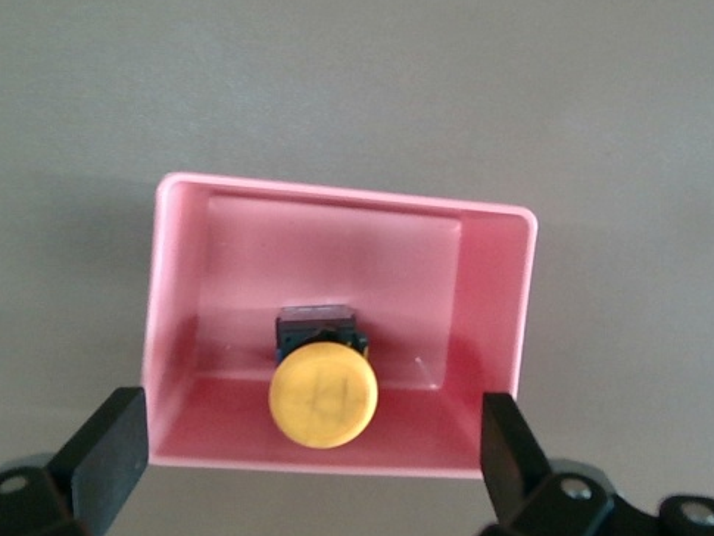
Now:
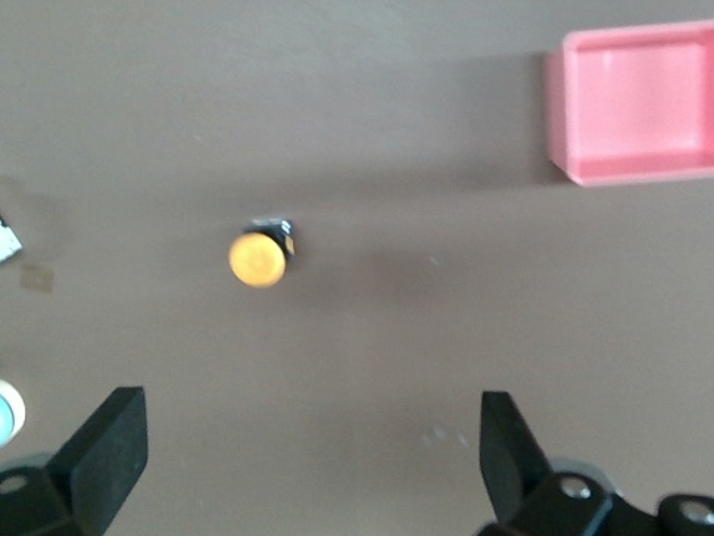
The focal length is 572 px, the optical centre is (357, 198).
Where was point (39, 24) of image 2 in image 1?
out of view
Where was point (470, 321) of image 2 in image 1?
out of view
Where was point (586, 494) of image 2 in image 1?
on the gripper
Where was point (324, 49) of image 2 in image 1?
out of view
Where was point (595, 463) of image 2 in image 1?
out of view
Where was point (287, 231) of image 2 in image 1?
out of view
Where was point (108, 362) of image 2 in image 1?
out of view
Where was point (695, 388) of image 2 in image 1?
out of view
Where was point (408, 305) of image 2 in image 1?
out of view
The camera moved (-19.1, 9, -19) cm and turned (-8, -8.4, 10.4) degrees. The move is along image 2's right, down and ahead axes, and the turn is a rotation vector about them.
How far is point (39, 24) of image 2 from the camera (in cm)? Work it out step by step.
Same point in image 1: out of view, so can't triangulate
Depth by eye ≈ 46.8 cm
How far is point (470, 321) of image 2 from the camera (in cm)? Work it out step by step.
Same point in image 1: out of view, so can't triangulate
Depth by eye ≈ 51.2 cm
